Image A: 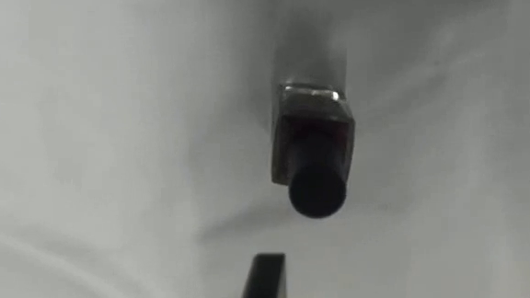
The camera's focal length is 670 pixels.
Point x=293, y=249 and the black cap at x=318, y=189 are 9.6 cm apart.
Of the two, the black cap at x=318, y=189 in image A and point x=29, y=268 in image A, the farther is point x=29, y=268 in image A.
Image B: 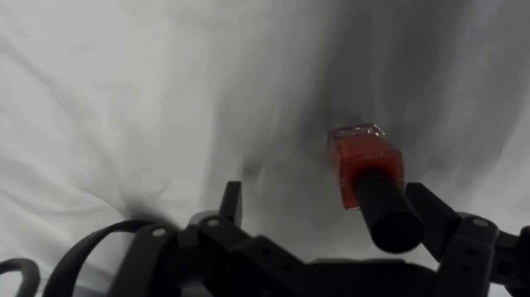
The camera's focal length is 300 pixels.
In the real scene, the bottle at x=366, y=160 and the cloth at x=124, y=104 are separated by 13.6 cm, point to point.
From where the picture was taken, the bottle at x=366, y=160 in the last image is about 13.2 cm away.
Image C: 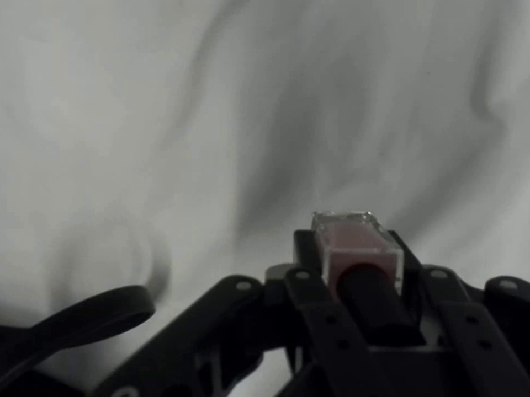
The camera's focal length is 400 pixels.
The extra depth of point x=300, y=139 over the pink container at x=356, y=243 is 8.0 cm.
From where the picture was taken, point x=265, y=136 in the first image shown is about 27.5 cm away.
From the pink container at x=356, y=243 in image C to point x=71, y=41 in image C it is 17.4 cm.
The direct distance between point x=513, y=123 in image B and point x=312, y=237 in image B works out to 12.9 cm.
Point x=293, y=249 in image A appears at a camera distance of 29.0 cm.
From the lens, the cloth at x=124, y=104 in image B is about 17.5 cm away.
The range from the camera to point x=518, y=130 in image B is 16.2 cm.
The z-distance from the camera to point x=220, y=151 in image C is 22.7 cm.
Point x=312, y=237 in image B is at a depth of 19.9 cm.
